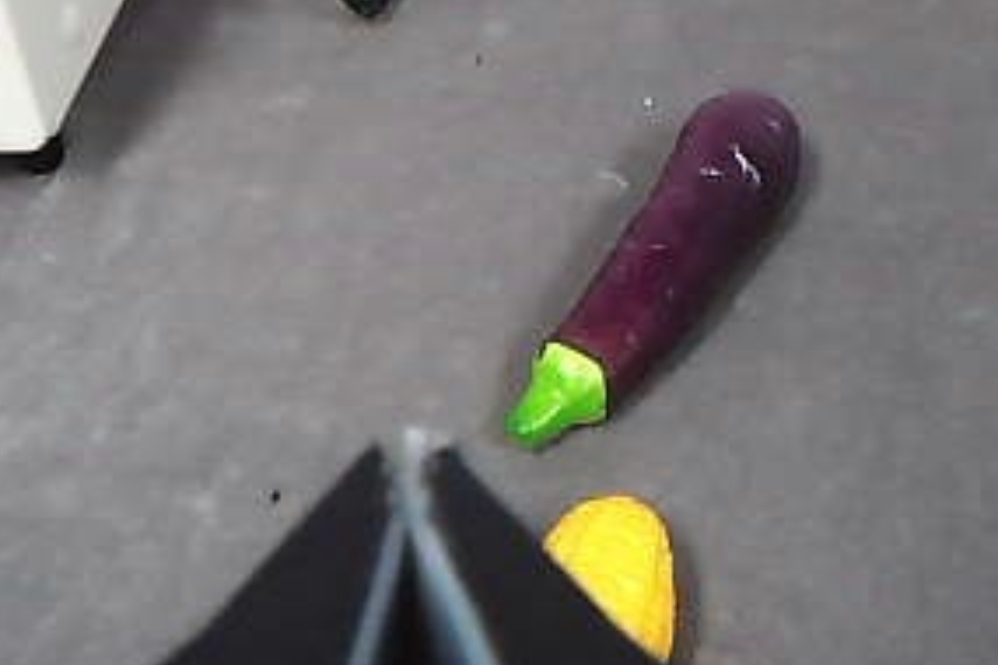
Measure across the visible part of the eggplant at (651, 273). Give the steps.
Actual size: about 3.5 cm
Opposite edges: (613, 249), (705, 307)
Apparent size = sqrt((705 - 613)^2 + (307 - 249)^2) = 109 px
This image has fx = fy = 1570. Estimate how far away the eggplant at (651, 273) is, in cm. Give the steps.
Distance from the camera = focal length * actual size / apparent size = 1570 * 3.5 / 109 = 50.4 cm
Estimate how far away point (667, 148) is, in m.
0.601
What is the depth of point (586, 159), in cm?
60.0
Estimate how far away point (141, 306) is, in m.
0.558
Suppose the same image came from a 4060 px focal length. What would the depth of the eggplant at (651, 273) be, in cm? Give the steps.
Distance from the camera = focal length * actual size / apparent size = 4060 * 3.5 / 109 = 130.4 cm
